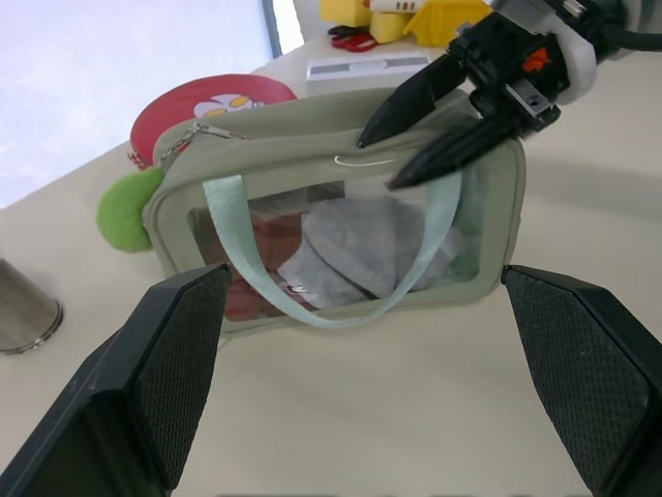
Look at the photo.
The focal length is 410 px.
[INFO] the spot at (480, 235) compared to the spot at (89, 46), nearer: the spot at (480, 235)
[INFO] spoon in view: false
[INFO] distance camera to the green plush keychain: 24.4 cm
